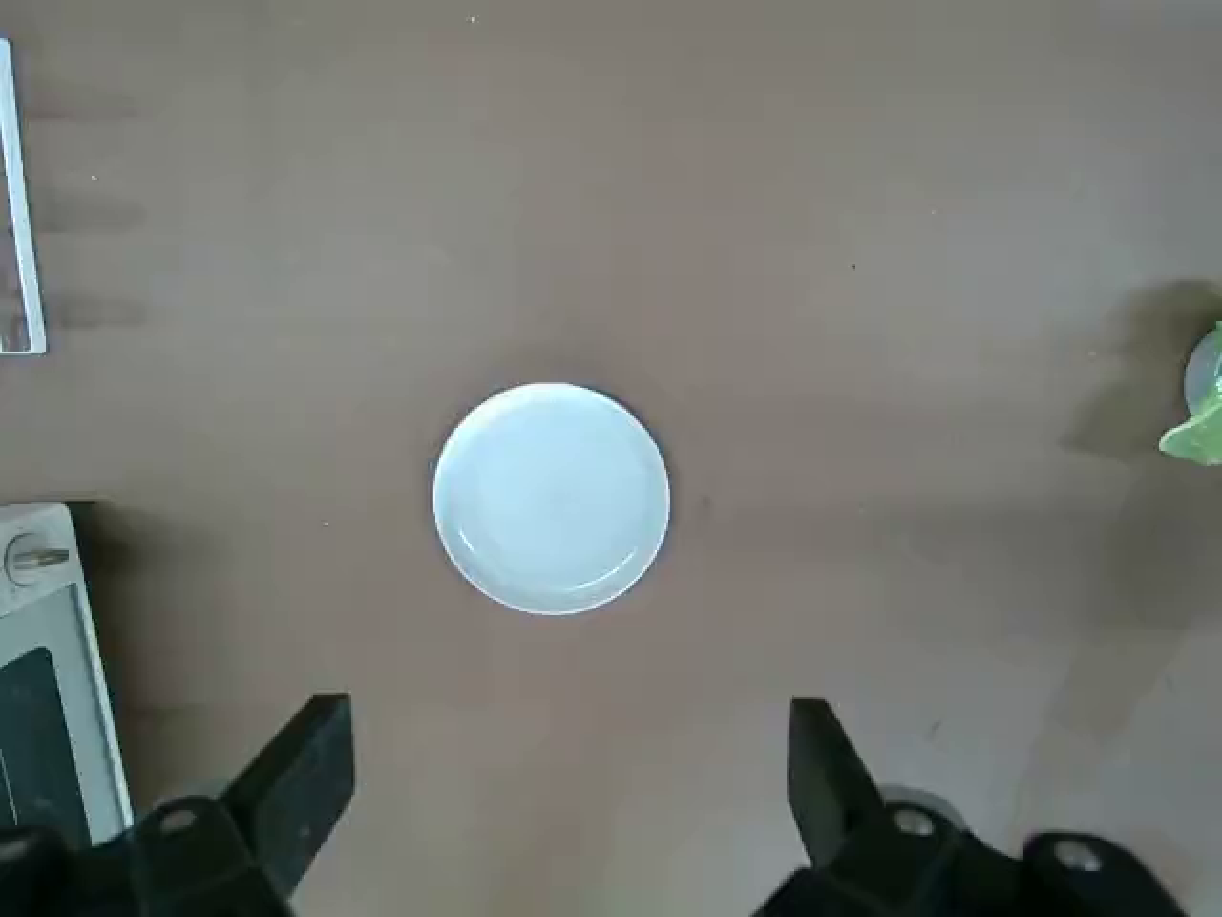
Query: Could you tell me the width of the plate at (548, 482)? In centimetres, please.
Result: Approximately 18.4 centimetres.
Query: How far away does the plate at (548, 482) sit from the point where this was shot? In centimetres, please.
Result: Approximately 58.4 centimetres.
